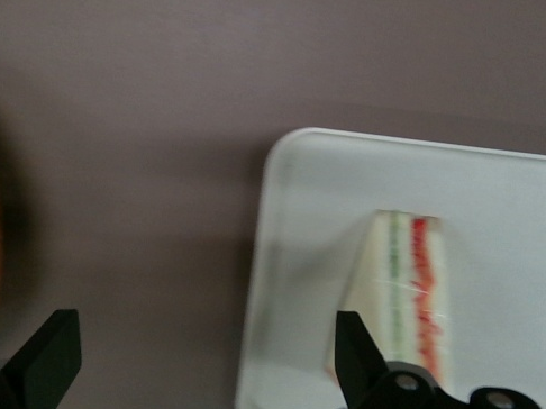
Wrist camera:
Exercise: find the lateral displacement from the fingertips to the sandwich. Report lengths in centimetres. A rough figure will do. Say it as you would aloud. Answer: Right twelve centimetres.
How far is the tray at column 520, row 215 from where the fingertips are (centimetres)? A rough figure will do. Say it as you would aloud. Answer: Twenty-eight centimetres.
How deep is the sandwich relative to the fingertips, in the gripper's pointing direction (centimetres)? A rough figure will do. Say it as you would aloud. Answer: Thirteen centimetres.
